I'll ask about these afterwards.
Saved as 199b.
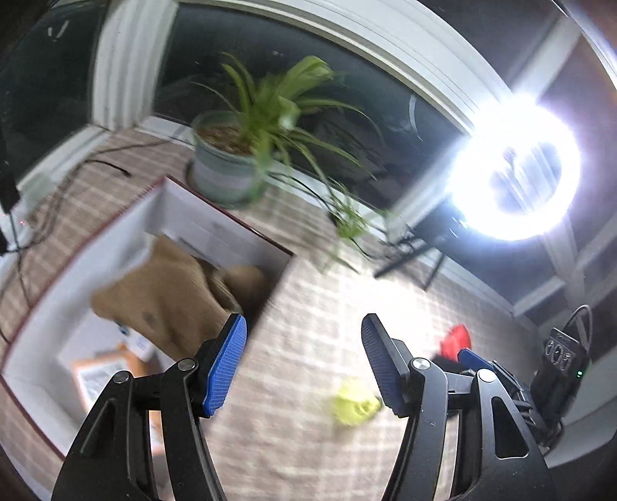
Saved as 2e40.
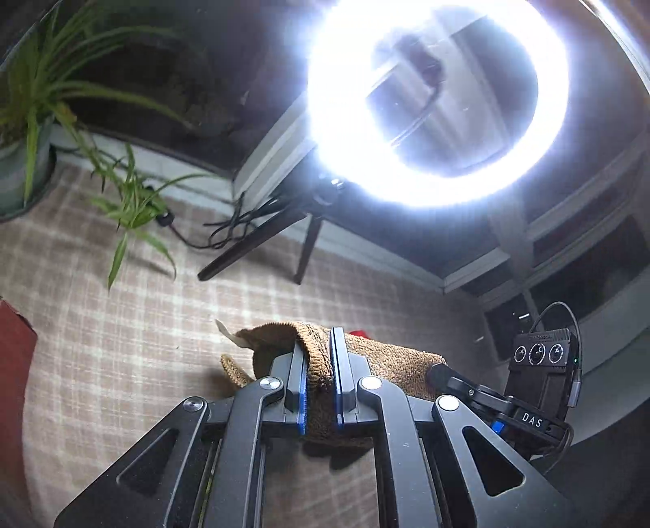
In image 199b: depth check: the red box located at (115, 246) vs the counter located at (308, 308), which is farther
The counter.
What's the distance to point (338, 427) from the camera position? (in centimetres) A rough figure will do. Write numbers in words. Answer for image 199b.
Twenty-five centimetres.
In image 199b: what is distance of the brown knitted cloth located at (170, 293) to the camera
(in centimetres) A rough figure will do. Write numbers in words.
Seventeen centimetres.
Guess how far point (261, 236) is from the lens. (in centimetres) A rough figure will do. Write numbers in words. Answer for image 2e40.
Twenty-nine centimetres.
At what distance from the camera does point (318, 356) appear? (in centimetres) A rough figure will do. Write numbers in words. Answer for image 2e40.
Ten centimetres.
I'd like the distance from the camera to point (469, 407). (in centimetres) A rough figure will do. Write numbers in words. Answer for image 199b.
Five centimetres.
